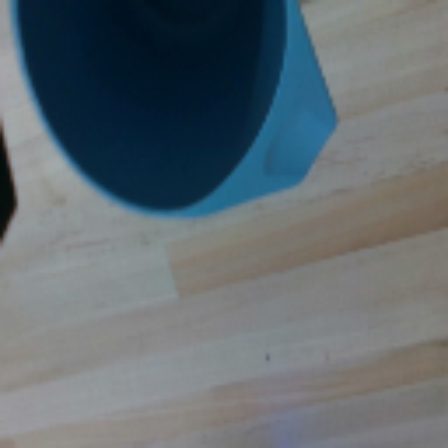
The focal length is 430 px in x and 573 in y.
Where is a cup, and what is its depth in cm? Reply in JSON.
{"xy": [159, 96], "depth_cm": 17.8}
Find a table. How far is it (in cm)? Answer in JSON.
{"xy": [264, 334], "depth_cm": 30.6}
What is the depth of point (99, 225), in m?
0.27
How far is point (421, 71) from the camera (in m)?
0.22
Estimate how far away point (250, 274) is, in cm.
28.2
